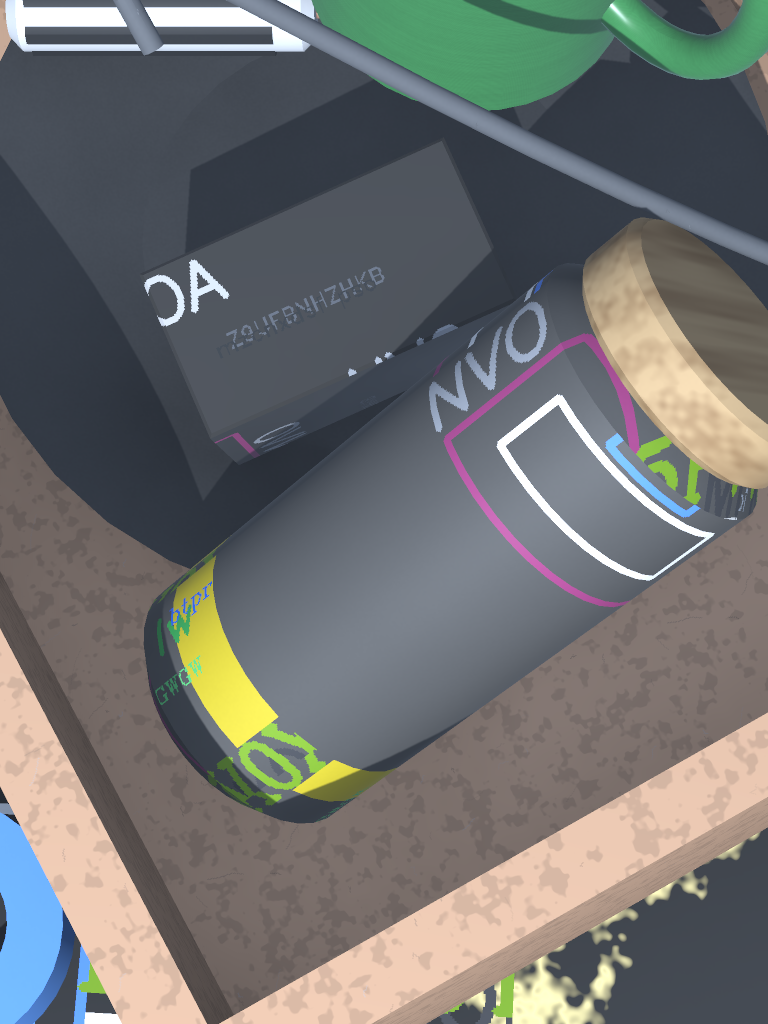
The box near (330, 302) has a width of 74 mm.
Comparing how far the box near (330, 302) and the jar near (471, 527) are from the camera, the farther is the box.
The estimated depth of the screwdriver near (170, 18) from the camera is 532 mm.
